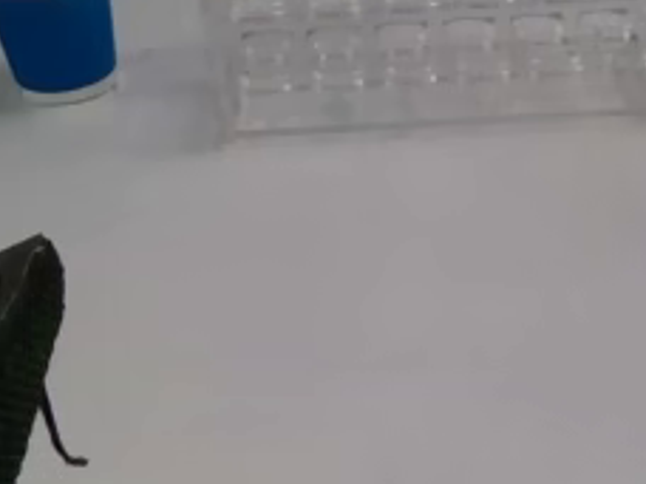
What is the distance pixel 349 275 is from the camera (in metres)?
0.39

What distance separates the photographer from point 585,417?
31.8 cm

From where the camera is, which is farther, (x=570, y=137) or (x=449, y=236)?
(x=570, y=137)

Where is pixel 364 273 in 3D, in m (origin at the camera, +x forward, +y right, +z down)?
(0.388, 0.017, 0.014)

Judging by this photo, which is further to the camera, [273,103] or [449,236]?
[273,103]

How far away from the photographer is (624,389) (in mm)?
327

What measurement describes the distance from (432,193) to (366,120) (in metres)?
0.07

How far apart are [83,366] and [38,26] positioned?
22.5cm

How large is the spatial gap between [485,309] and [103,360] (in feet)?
0.50

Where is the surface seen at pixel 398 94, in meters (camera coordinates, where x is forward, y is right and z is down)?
(0.475, 0.038, -0.075)

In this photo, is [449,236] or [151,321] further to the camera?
[449,236]

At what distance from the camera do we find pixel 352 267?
39.2 cm

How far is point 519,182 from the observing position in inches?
17.11

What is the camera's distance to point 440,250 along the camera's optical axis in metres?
0.40

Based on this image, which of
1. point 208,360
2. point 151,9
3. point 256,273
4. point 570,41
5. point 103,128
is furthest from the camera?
point 151,9

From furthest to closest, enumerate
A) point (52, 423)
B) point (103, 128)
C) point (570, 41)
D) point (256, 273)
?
point (103, 128) → point (570, 41) → point (256, 273) → point (52, 423)

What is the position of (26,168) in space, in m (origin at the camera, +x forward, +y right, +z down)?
(0.473, -0.152, -0.037)

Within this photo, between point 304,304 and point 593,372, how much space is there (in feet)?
0.38

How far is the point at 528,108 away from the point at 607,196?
0.261ft

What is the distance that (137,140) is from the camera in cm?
48.7

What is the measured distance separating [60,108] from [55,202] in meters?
0.10

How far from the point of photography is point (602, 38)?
1.504ft

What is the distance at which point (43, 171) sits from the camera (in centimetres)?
46.9
